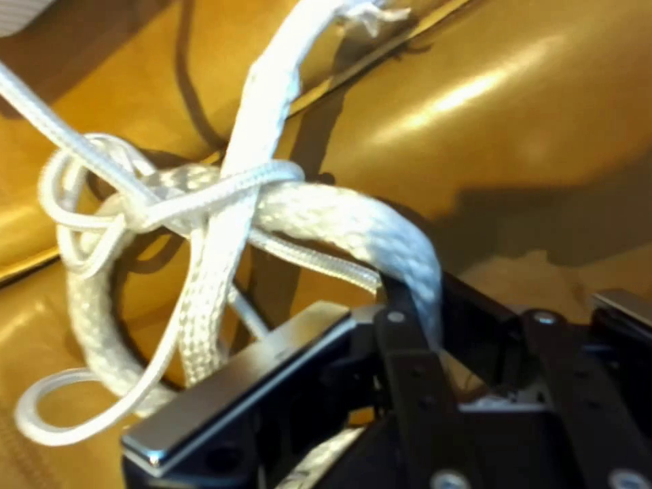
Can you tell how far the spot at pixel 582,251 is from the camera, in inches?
7.4 inches
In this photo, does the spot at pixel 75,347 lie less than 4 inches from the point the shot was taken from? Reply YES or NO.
NO
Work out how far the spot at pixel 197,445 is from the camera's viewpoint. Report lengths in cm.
8.5 centimeters
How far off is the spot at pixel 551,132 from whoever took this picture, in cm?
18.5 centimeters
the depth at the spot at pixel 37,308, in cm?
25.2 centimeters
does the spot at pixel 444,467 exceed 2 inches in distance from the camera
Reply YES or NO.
YES
